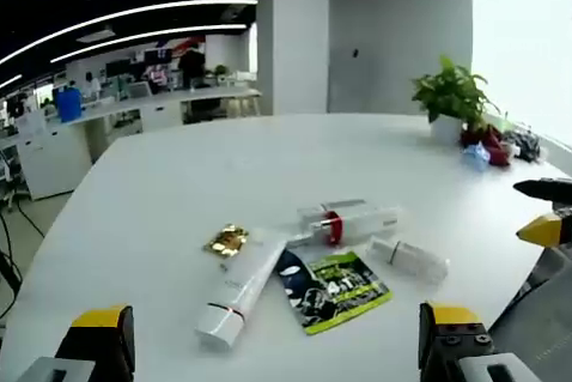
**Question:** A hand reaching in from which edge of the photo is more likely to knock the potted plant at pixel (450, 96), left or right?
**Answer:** right

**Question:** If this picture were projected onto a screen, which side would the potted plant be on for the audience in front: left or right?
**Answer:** right

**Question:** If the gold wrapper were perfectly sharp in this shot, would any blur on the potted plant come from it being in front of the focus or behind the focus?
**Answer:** behind the focus

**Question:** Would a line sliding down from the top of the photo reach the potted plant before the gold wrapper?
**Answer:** yes

